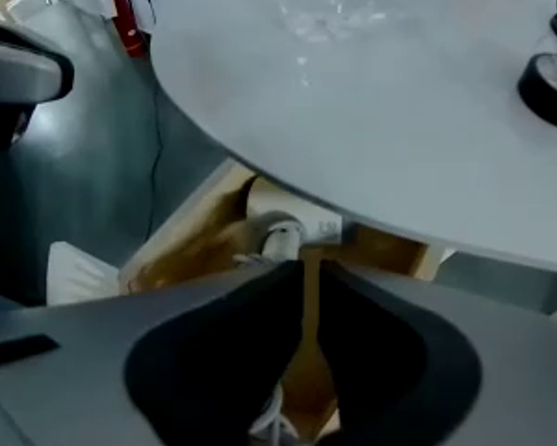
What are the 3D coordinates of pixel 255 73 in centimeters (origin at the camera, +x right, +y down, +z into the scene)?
(-1.7, -9.1, 15.8)

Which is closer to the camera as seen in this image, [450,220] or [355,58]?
[450,220]

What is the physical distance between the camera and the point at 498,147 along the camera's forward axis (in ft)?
0.357

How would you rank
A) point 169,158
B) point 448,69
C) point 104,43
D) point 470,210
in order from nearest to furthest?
1. point 470,210
2. point 448,69
3. point 169,158
4. point 104,43

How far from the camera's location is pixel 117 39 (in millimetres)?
1619

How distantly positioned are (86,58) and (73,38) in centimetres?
56.2

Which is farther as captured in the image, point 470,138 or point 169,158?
point 169,158

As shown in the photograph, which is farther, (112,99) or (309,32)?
(112,99)

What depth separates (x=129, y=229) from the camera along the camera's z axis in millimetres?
1048

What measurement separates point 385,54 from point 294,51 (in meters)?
0.062

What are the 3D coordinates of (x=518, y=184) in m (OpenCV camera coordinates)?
(0.107, -0.010, 0.100)

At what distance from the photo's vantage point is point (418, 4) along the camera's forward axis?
16.7 centimetres

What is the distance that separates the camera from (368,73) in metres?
0.143

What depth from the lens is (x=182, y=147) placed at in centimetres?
113.9

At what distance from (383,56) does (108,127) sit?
1.507m

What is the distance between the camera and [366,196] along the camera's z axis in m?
0.114

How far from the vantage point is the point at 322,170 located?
0.403ft

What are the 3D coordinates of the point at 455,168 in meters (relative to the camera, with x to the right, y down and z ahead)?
(0.079, -0.020, 0.110)

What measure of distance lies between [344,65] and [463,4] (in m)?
0.151

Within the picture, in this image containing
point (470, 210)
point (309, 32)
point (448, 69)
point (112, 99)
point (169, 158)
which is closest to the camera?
point (470, 210)

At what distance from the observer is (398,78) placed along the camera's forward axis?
0.137 meters

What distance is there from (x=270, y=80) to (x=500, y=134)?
134mm

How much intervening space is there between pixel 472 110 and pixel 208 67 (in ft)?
0.552
